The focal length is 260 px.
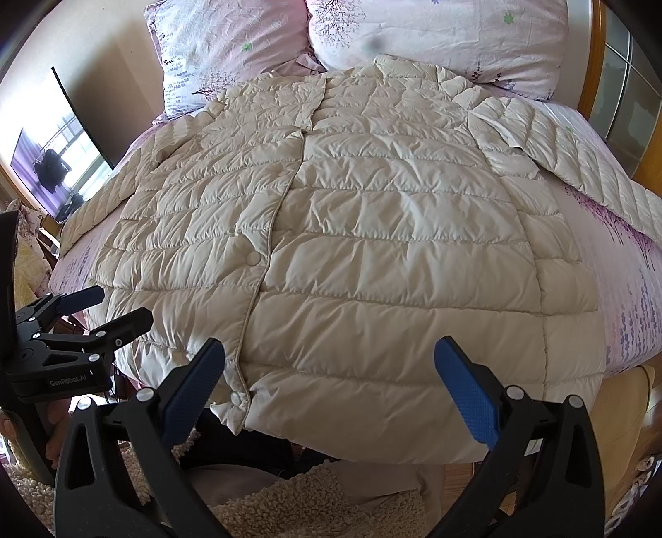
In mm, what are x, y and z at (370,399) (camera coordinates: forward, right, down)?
(119, 21, 66)

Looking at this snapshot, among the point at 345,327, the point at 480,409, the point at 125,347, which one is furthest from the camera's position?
the point at 125,347

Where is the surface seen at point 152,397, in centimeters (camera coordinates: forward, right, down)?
(6.0, -5.8, 4.1)

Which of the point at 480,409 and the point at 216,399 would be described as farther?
the point at 216,399

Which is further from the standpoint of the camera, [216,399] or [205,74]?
[205,74]

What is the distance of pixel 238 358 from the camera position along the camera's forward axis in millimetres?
133

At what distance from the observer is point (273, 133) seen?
265 mm

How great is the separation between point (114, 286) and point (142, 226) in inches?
3.18

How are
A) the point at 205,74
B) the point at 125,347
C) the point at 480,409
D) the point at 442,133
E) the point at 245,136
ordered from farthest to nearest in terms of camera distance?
the point at 205,74, the point at 245,136, the point at 442,133, the point at 125,347, the point at 480,409

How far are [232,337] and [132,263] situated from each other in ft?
0.574

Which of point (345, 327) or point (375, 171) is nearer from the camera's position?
point (345, 327)

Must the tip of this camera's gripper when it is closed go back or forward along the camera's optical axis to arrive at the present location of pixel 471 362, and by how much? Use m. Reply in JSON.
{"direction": "back", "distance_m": 0.047}

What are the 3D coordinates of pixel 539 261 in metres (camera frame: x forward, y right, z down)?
(0.140, 0.153, -0.007)

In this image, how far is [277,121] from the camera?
291 mm

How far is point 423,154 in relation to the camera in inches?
8.12

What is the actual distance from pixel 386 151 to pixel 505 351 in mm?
191

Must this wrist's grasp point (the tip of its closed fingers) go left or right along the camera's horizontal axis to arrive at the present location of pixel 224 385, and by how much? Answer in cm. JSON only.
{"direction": "left", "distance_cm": 6.6}

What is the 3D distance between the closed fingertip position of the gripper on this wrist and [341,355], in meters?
0.009

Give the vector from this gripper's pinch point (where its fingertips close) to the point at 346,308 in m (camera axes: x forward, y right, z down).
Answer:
(0.013, 0.008, -0.016)

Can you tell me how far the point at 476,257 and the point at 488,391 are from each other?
10.4cm

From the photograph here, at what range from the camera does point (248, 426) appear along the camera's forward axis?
4.89 inches

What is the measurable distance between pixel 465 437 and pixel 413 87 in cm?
44.0

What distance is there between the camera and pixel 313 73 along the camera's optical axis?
424 millimetres

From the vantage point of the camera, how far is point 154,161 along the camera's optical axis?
1.010ft

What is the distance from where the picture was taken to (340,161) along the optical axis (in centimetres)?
21.2

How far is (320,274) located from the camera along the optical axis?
0.157 metres

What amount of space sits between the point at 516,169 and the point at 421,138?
0.103m
